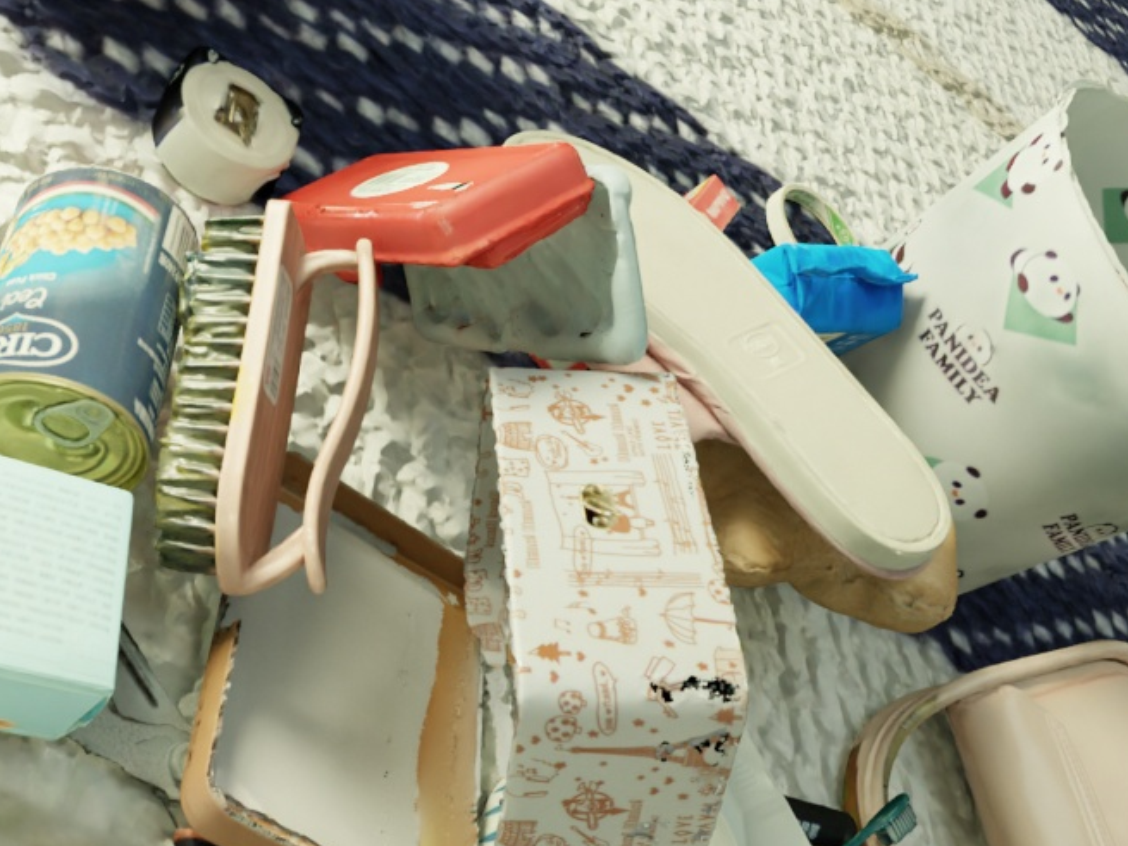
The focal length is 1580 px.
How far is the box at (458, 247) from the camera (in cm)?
68.4
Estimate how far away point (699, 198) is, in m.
0.852
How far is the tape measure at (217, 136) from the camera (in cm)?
74.4
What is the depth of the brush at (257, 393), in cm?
59.0
